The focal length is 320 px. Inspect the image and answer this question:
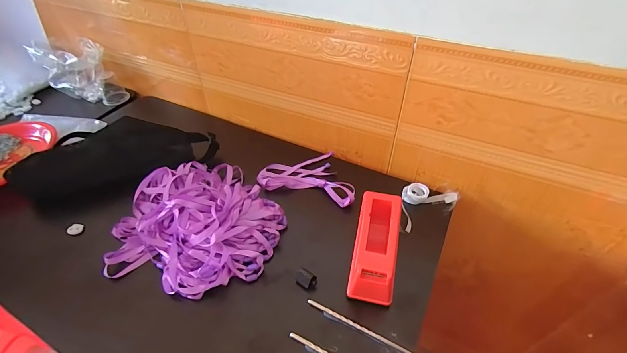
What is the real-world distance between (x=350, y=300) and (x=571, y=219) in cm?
41.3

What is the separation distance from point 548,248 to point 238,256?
1.889 ft

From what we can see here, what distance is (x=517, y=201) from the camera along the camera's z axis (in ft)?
1.86

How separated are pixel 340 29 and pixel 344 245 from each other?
0.35 m

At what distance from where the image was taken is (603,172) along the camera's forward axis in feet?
1.57

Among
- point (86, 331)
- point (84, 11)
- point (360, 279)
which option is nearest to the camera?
point (360, 279)

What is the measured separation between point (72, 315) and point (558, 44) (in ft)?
2.49

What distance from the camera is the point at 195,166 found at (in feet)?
1.98

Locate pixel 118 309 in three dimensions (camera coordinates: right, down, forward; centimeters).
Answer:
(-28.3, 19.3, 46.2)

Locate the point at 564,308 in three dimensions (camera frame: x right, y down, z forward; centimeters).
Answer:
(54.9, 28.9, 69.6)

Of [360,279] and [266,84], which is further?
[266,84]

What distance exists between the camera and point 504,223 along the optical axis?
0.61m

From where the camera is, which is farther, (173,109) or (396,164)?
(173,109)

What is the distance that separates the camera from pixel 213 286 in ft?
1.46

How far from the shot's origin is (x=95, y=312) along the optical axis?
1.523 feet

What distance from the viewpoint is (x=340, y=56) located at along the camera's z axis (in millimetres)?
537

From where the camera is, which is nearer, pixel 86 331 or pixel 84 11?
pixel 86 331

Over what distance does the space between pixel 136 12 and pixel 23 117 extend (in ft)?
1.31

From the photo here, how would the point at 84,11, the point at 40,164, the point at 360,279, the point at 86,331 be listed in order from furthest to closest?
the point at 84,11 → the point at 40,164 → the point at 86,331 → the point at 360,279

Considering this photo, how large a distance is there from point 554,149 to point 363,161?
31.6 centimetres

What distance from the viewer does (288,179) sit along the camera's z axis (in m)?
0.60

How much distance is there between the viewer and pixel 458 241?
0.68 meters

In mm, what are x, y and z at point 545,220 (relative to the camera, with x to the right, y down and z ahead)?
(413, 78, 567)
